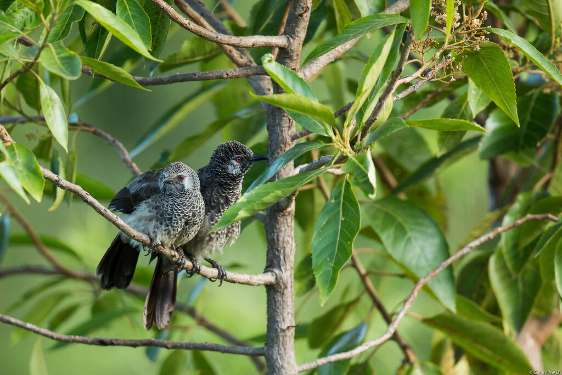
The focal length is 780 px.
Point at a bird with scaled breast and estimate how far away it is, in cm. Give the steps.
Location: (203, 241)
Endpoints: (144, 323), (247, 147)
Span in pixels = sqrt((247 - 144)^2 + (323 - 147)^2) = 204 px
Physical span ≈ 22.0 cm
Depth = focal length * physical span / span in pixels = 780 * 22.0 / 204 = 84.1 cm
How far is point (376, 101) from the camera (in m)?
0.575
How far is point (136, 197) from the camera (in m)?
0.816
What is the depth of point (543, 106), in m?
0.833
